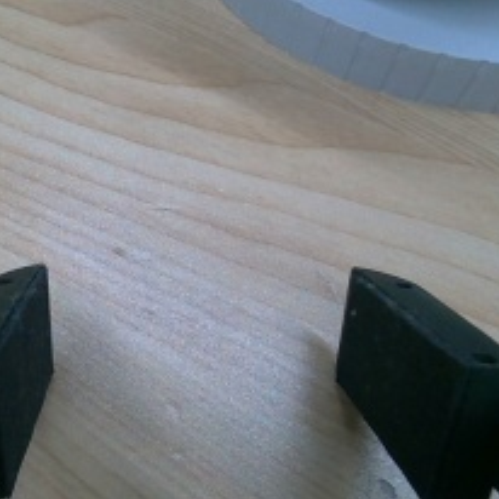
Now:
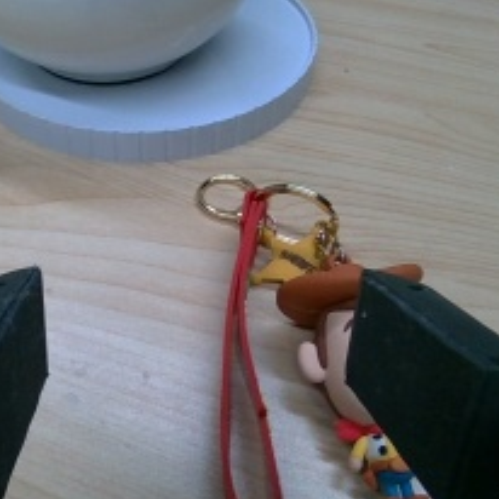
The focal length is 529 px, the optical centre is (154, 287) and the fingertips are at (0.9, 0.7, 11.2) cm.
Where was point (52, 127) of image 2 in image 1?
[336, 31]
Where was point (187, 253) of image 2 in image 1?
out of view
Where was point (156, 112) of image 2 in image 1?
out of view
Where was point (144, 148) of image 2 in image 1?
[472, 88]
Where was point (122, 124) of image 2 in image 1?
[449, 45]
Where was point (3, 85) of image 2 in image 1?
out of view
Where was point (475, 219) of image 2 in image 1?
out of view
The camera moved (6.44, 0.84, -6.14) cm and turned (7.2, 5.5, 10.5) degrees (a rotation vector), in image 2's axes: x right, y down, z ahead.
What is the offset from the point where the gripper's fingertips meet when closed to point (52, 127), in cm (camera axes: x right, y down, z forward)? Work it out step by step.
In image 1: (336, 31)
Lens distortion: small
With the camera's turn undone = (336, 31) rotated by (-7.2, -5.5, -10.5) degrees = (234, 91)
Parallax in x = 234 − 52 = 182 px
Pixels from centre = 234 − 154 = 80 px
Depth = (focal length × move right − pixels from centre × move ahead) / parallax = (529 × 6.44 − 80 × (-6.14)) / 182 = (3406.76 − (-491.2)) / 182 = 3897.96 / 182 = 21.4 cm
Right of the camera = (x − centre x) × depth / focal length = (52 − 154) × 21.4 / 529 = -4.1 cm
Down from the camera = (y − centre y) × depth / focal length = (127 − 287) × 21.4 / 529 = -6.5 cm
From the fingertips = (right, down, depth) − fingertips = (-4.1, -6.5, 21.4) − (0.9, 0.7, 11.2) = (-5.0, -7.2, 10.2) cm
Between the fingers? no
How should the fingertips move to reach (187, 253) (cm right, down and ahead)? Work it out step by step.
In image 1: out of view, so can't triangulate
Depth by eye ≈ 18.8 cm
Right of the camera = (x − centre x) × depth / focal length = (187 − 154) × 18.8 / 529 = 1.2 cm
Down from the camera = (y − centre y) × depth / focal length = (253 − 287) × 18.8 / 529 = -1.2 cm
From the fingertips = (right, down, depth) − fingertips = (1.2, -1.2, 18.8) − (0.9, 0.7, 11.2) = (0.3, -1.9, 7.6) cm
Between the fingers? no
